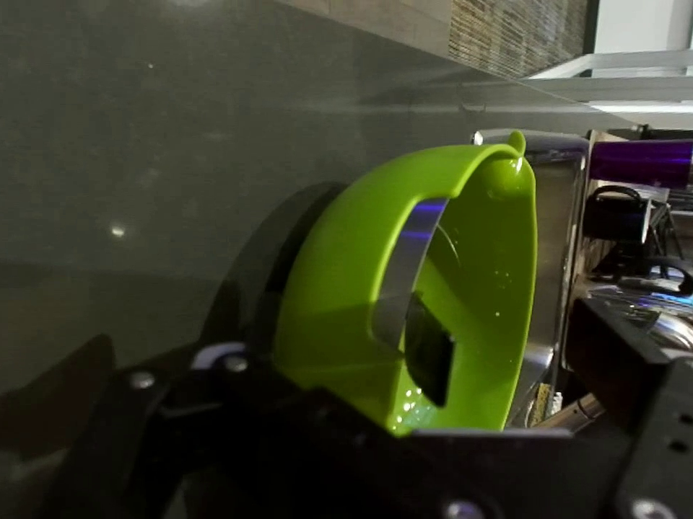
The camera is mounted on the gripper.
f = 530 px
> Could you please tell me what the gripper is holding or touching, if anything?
The gripper appears to be at the edge of the green plastic container, though it isn't clear whether it has a firm hold.
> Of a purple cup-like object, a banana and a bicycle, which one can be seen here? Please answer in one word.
Purple
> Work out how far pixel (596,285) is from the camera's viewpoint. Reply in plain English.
Relative to the camera, pixel (596,285) sits at a depth of 103.4 centimetres.
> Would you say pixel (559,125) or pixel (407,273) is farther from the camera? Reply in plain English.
Measured from the camera, the farther of pixel (559,125) and pixel (407,273) is pixel (559,125).
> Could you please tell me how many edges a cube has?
A cube has twelve edges.
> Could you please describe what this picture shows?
A green plastic container with a cut-out handle and a pouring lip is seen close up by a dark, smooth surface, with black gripper parts in the foreground and assorted kitchen-like items at the right.
